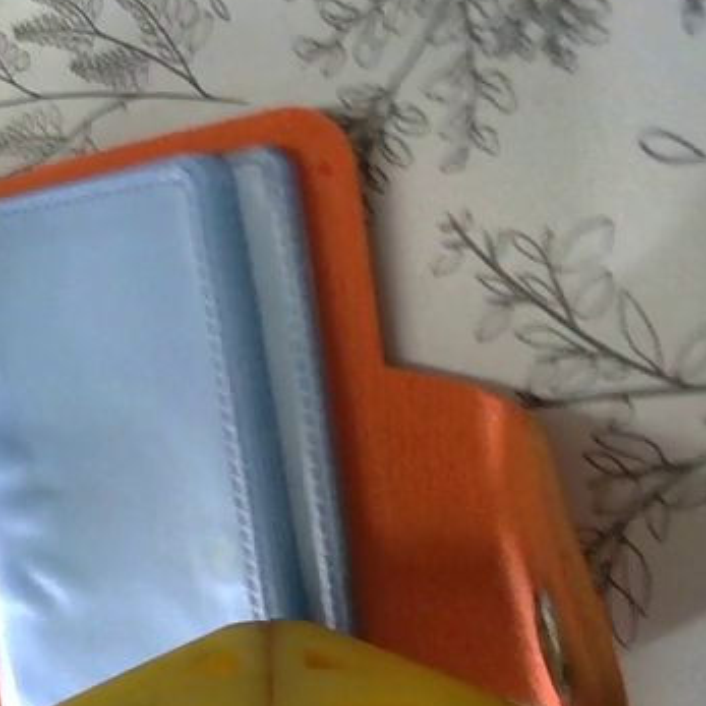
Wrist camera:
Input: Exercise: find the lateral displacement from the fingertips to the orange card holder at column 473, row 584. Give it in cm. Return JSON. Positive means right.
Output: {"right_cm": 2.2}
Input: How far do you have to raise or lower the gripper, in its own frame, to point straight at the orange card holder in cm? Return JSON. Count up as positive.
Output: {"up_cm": 1.2}
